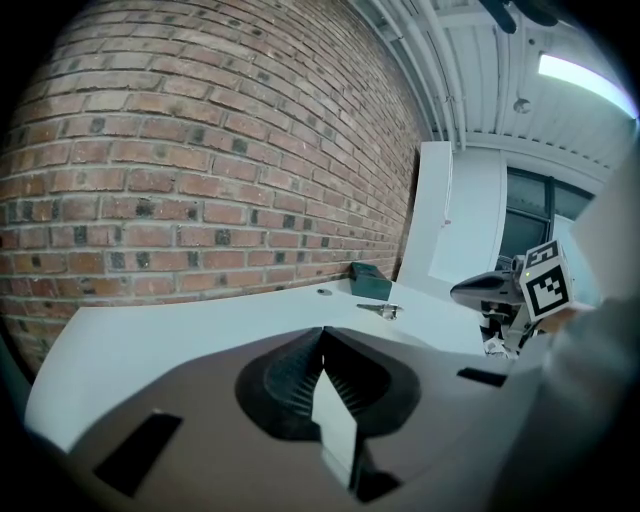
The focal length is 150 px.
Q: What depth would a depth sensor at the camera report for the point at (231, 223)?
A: About 13.8 inches.
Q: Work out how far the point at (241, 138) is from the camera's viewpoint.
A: About 11.8 inches.
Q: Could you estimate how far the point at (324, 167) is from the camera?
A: About 19.9 inches.
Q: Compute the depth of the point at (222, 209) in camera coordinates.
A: About 12.9 inches.
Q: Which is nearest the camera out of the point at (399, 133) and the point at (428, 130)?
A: The point at (399, 133).
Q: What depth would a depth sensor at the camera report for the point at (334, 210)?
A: About 23.6 inches.
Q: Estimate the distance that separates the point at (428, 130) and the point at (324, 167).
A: About 85.0 inches.
